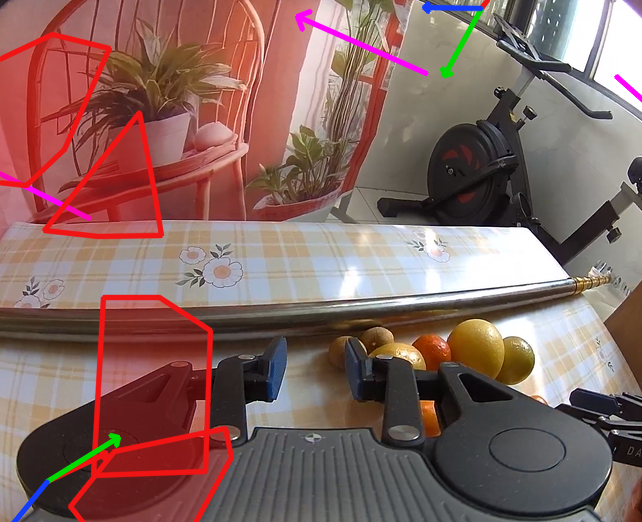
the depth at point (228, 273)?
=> Approximately 0.281 m.
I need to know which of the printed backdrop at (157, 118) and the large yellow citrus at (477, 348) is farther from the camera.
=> The printed backdrop.
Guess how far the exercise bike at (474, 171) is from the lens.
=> Approximately 1.056 m.
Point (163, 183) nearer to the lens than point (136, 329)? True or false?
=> False.
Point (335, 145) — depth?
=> Approximately 0.795 m.
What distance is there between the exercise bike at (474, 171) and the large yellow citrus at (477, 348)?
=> Approximately 1.056 m.
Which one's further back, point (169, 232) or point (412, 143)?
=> Point (412, 143).
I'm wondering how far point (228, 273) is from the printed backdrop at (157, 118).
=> Approximately 0.299 m.
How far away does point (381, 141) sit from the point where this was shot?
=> Approximately 1.313 m.
